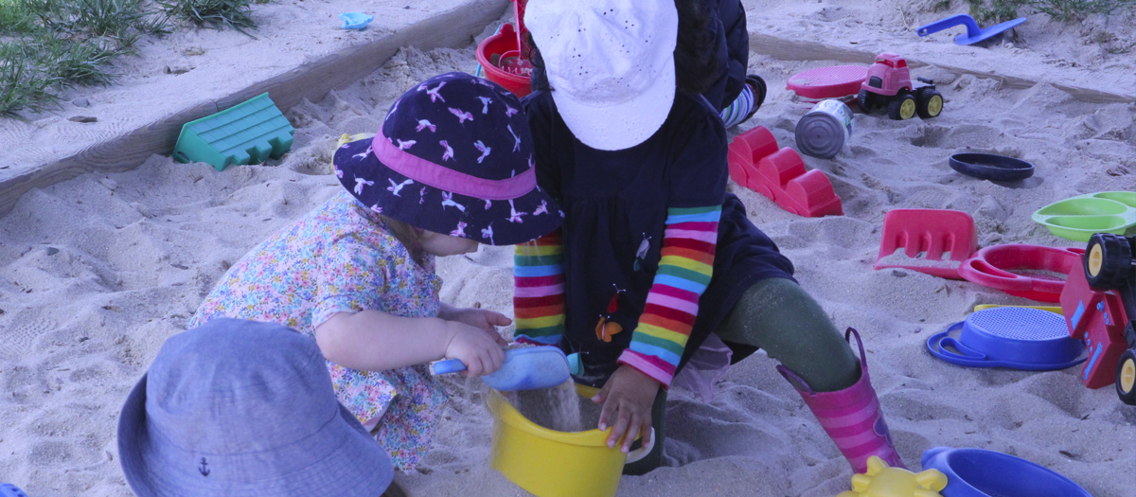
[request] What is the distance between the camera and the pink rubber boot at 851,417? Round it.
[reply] 56 inches
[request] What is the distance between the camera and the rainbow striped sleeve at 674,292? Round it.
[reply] 56 inches
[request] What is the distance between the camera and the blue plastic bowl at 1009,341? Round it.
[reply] 66 inches
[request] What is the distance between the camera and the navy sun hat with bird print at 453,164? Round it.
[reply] 51 inches
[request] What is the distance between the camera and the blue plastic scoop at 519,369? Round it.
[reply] 52 inches
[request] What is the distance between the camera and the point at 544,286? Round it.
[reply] 61 inches
